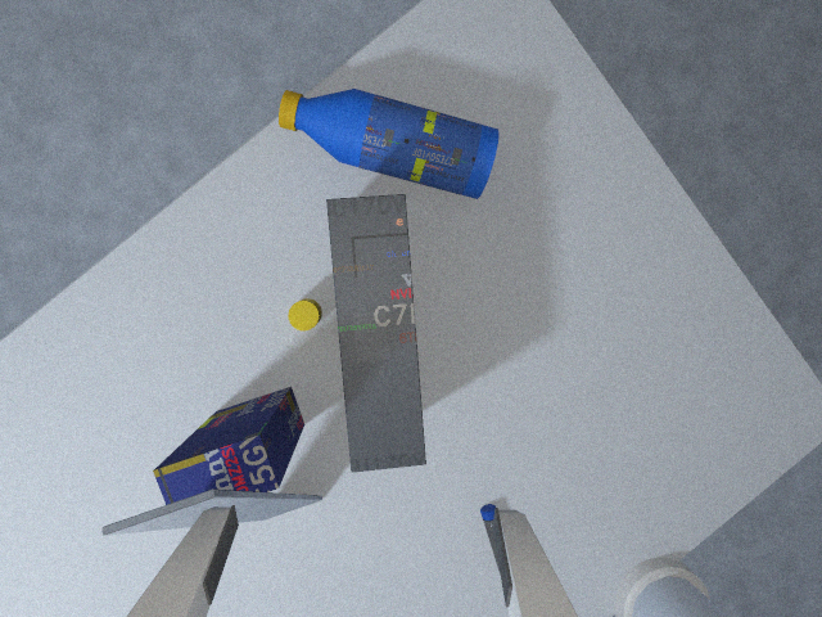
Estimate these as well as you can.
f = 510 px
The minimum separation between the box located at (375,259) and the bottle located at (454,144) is 25 mm.
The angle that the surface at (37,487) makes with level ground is 0 deg.
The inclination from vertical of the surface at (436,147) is 81 deg.
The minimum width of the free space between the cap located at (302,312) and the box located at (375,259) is 21 mm.
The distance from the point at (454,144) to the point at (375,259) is 126 mm.
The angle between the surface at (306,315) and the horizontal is 0 deg.
